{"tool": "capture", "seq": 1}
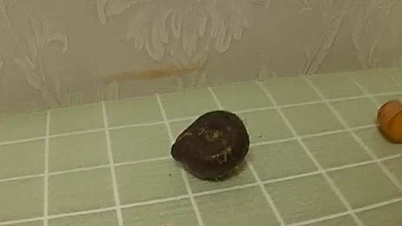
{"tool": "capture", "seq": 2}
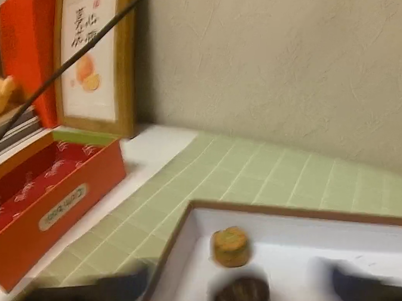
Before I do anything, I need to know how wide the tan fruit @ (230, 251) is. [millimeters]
33
